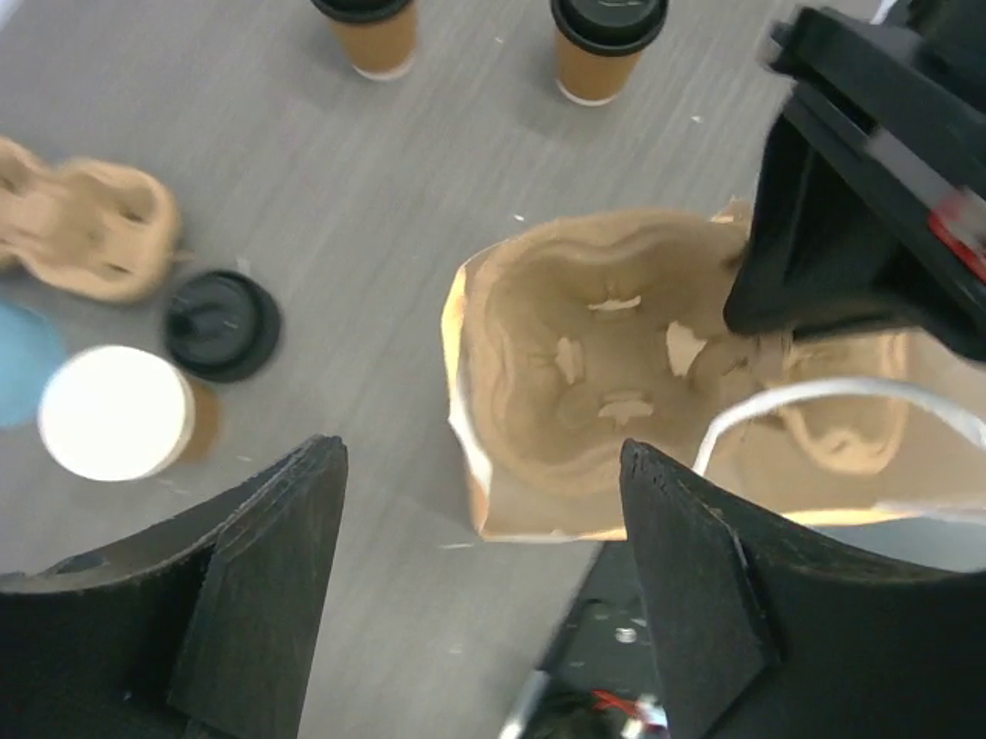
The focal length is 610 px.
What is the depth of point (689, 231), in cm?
20.9
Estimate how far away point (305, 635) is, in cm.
11.5
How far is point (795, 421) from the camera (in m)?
0.201
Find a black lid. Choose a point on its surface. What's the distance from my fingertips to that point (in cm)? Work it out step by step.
Where the fingertips would meet: pixel (480, 446), depth ~ 14.9 cm
Black lid: pixel (224, 319), depth ~ 46.7 cm
Ahead = object depth - fingertip depth = 46.7 - 14.9 = 31.8 cm
Right of the fingertips ~ -20.6 cm
Down from the fingertips ~ -6.0 cm
Distance = sqrt(ahead**2 + right**2 + down**2) = sqrt(31.8**2 + (-20.6)**2 + (-6.0)**2) = 38.4 cm
